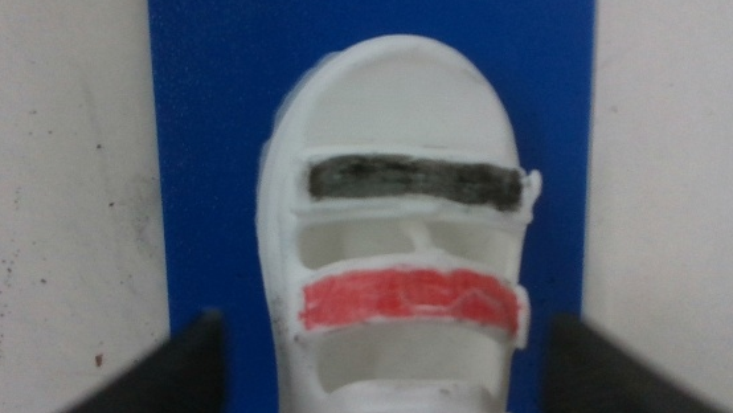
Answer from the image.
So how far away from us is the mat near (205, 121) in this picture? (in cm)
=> The mat near (205, 121) has a depth from the camera of 13.2 cm.
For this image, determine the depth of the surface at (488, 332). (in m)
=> The distance between the lens and the surface at (488, 332) is 0.109 m.
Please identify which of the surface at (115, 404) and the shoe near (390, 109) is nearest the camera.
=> Between the surface at (115, 404) and the shoe near (390, 109), the lens is nearest to the surface at (115, 404).
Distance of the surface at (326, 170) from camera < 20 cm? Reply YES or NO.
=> YES
